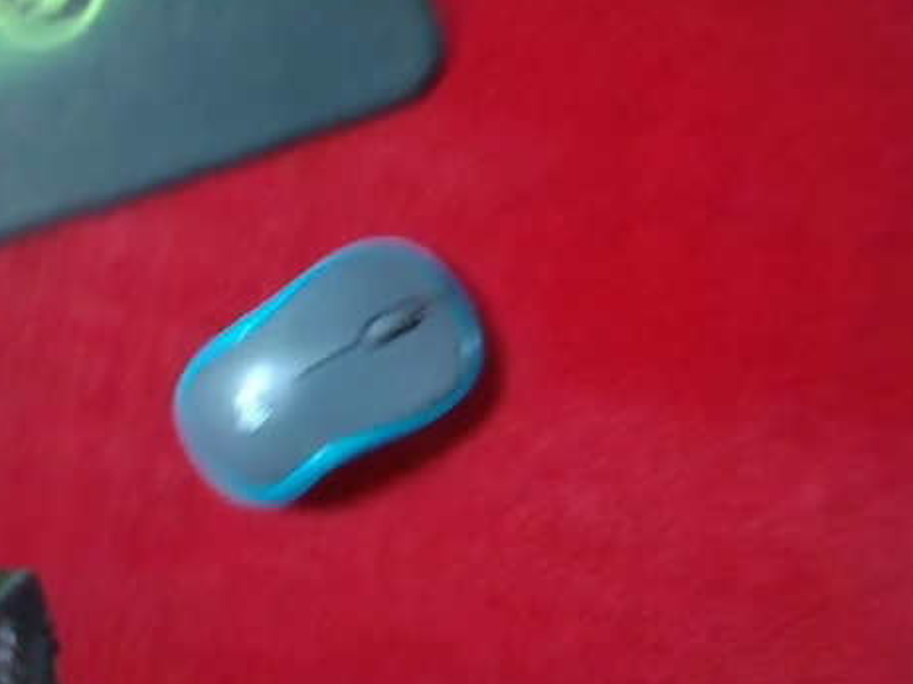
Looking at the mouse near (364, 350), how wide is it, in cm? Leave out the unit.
5.5
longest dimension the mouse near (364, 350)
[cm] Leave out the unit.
9.8
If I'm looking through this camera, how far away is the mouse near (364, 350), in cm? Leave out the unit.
35.4
